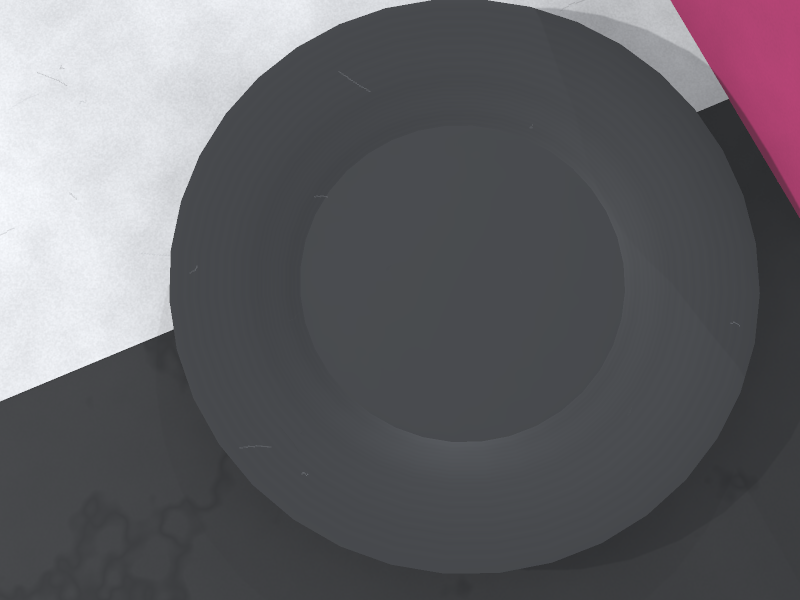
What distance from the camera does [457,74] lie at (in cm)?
37.6

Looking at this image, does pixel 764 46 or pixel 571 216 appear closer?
pixel 764 46

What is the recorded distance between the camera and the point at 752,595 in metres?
0.353

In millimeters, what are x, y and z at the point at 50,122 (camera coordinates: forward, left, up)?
(383, 115, 58)

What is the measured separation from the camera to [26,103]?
384 millimetres

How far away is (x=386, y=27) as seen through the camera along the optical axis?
375mm

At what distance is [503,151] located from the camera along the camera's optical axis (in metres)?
0.377

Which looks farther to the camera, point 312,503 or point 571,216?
point 571,216

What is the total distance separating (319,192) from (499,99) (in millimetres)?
66

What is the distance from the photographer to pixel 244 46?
1.276ft

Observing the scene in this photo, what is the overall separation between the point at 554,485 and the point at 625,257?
0.251 ft

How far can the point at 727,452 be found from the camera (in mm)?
362

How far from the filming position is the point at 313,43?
37.3 cm

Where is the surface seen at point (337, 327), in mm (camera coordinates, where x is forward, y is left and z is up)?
(365, 20, -9)

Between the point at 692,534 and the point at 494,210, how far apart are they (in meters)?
0.118

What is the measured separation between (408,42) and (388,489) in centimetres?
14.2
